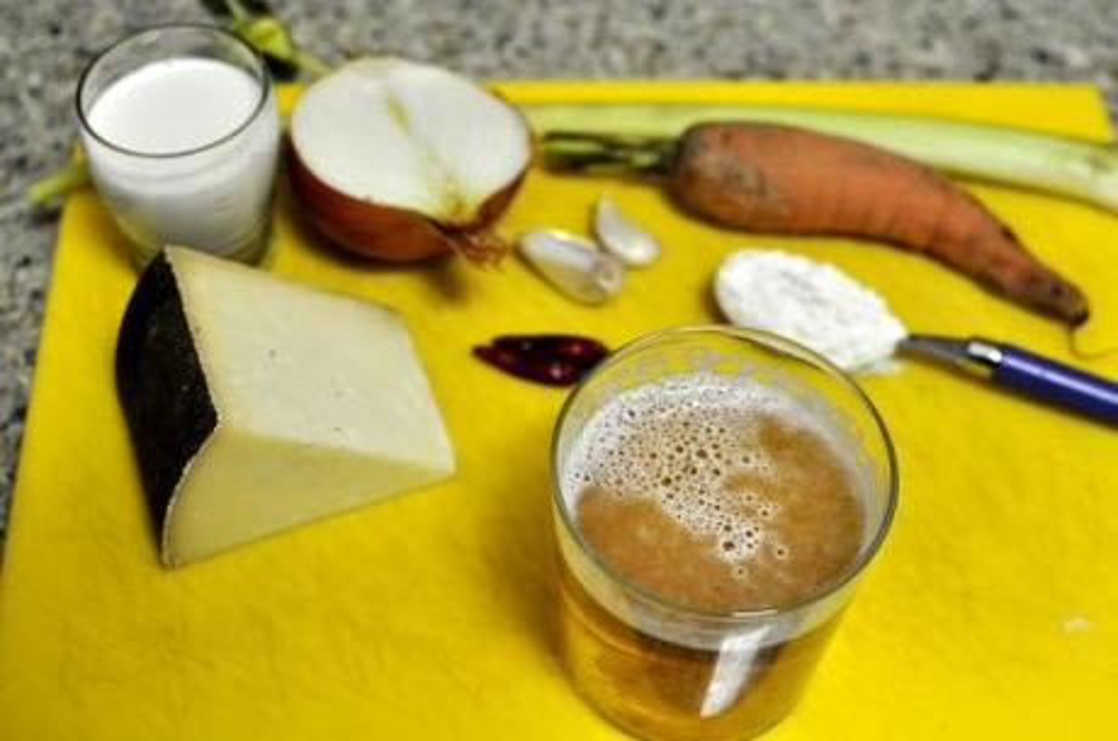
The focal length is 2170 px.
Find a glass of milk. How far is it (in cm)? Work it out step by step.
Position in the image: (183, 139)
Edge pixels: (147, 30), (222, 256)
Apparent span = √((222 − 147)² + (256 − 30)²) = 238 px
True span ≈ 7.6 cm
Distance from the camera = focal length × true span / apparent span = 2170 × 7.6 / 238 = 69.3 cm
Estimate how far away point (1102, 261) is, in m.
0.730
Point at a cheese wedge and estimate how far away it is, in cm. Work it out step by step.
Position in the image: (266, 404)
Edge pixels: (117, 363), (453, 455)
Apparent span = √((453 − 117)² + (455 − 363)²) = 348 px
True span ≈ 10.4 cm
Distance from the camera = focal length × true span / apparent span = 2170 × 10.4 / 348 = 64.9 cm
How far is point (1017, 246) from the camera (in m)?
0.716
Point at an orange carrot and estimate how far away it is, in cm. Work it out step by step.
Position in the image: (829, 200)
Edge pixels: (552, 137), (1082, 297)
Apparent span = √((1082 − 552)² + (297 − 137)²) = 554 px
True span ≈ 18.4 cm
Distance from the camera = focal length × true span / apparent span = 2170 × 18.4 / 554 = 72.1 cm
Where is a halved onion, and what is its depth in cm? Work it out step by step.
Position in the image: (407, 159)
Edge pixels: (292, 134), (518, 183)
Apparent span = √((518 − 292)² + (183 − 134)²) = 231 px
True span ≈ 7.5 cm
Distance from the camera = focal length × true span / apparent span = 2170 × 7.5 / 231 = 70.5 cm
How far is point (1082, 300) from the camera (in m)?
0.710
